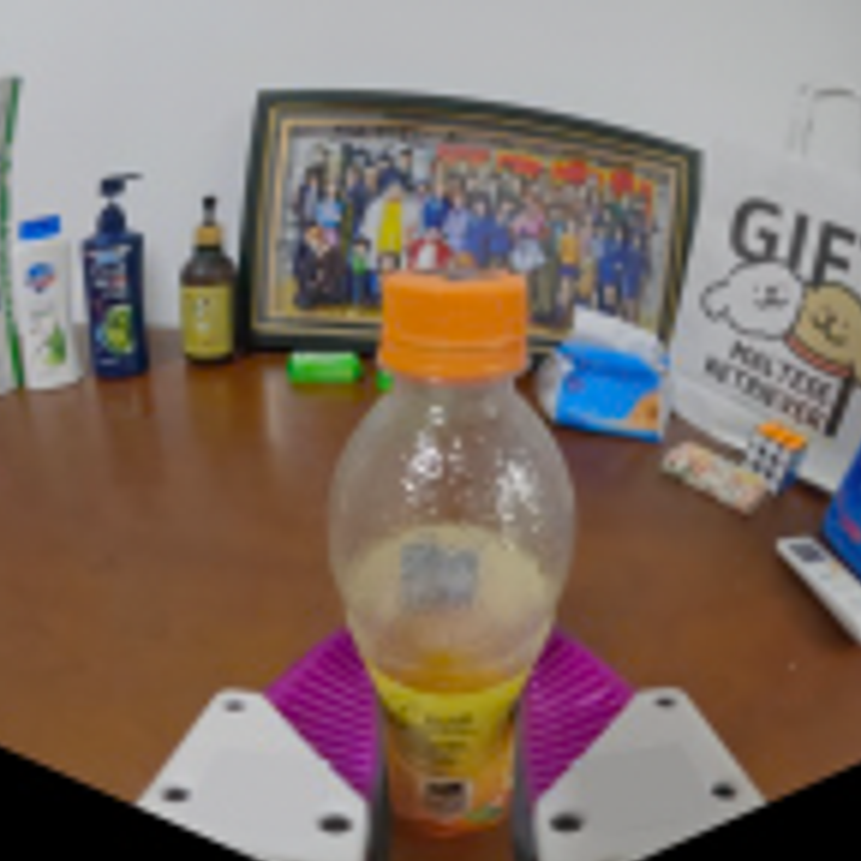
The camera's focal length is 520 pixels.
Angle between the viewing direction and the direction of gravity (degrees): 63°
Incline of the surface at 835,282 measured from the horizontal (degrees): 88°
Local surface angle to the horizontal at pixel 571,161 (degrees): 84°
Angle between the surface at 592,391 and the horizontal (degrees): 64°
